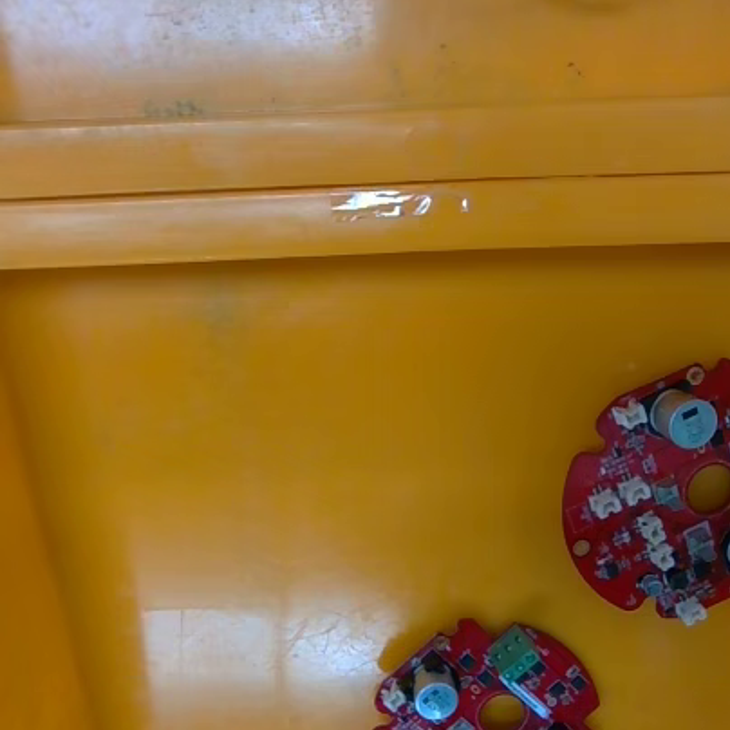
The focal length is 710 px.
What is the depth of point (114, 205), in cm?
16.0
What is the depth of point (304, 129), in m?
0.155
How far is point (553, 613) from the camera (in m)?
0.273
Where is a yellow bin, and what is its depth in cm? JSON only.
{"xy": [311, 286], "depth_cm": 23.1}
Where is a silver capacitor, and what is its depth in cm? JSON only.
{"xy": [678, 418], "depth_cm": 21.8}
